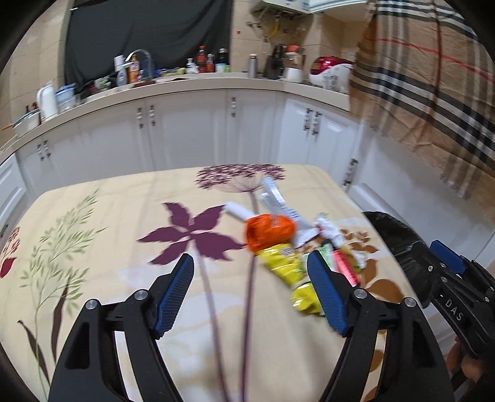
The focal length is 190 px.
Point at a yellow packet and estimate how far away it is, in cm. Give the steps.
Location: (285, 262)
Edges: (272, 272), (296, 252)
Size in pixels = √((296 − 272)² + (272 − 252)²) = 31 px
True size ≈ 3.3 cm
Depth = focal length × true size ÷ size in pixels = 190 × 3.3 ÷ 31 = 20.2 cm
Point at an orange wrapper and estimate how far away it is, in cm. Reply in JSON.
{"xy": [269, 230], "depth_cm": 20.2}
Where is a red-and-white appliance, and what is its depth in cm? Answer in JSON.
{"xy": [332, 71], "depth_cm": 72.7}
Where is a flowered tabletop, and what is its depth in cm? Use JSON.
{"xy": [109, 248], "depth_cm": 19.9}
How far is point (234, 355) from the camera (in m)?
0.128
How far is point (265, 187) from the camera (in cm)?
26.3
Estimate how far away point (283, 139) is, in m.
1.121
